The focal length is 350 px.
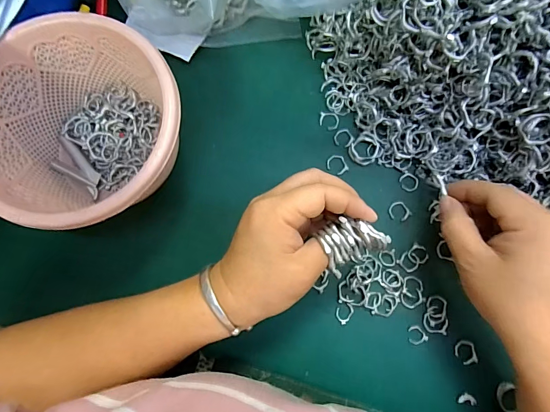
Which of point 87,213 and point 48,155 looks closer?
point 87,213

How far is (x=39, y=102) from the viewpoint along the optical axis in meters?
0.300

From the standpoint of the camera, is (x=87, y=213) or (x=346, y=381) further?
(x=346, y=381)

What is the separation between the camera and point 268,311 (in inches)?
8.84

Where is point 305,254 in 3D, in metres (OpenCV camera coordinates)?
(0.020, 0.030, 0.224)

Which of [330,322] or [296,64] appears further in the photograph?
[296,64]

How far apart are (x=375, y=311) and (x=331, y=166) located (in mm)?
131

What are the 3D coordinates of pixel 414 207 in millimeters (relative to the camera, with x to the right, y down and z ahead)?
(125, 1, 307)

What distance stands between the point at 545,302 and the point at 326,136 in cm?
20.4

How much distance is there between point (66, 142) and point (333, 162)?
23.4 centimetres

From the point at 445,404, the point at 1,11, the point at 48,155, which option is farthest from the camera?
the point at 48,155

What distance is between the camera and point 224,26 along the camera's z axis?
1.109 feet

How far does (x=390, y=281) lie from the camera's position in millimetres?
301

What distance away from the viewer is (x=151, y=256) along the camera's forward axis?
324 mm

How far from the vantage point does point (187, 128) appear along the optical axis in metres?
0.330

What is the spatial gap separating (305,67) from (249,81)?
56 mm

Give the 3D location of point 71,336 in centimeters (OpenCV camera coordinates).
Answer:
(-12.8, 8.2, 23.6)

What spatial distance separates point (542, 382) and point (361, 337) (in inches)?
4.98

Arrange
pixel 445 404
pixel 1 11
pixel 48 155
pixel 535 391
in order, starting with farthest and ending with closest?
pixel 48 155 > pixel 445 404 > pixel 1 11 > pixel 535 391

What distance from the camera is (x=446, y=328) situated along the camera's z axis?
0.292 meters

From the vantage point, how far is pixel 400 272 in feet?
0.987

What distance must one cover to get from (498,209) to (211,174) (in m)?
0.230

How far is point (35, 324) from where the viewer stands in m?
0.241
